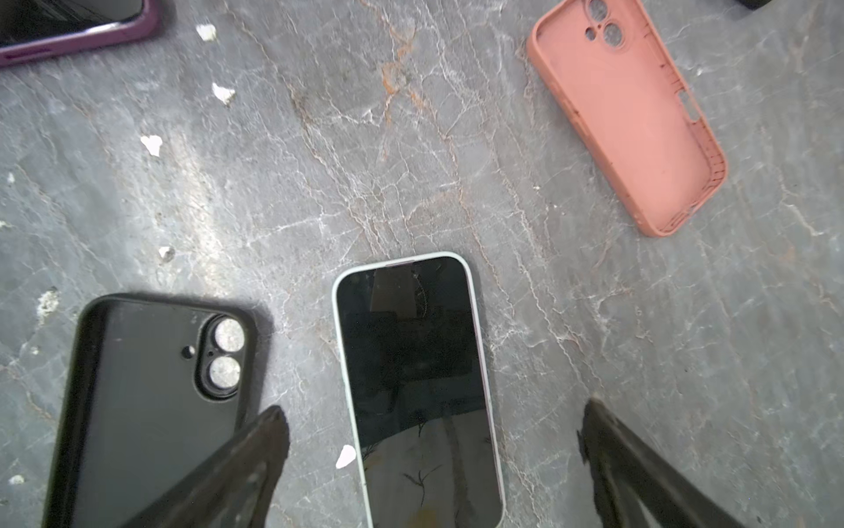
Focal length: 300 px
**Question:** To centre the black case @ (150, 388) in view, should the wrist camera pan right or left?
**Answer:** left

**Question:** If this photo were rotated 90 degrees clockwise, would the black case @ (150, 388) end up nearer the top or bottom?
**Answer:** top

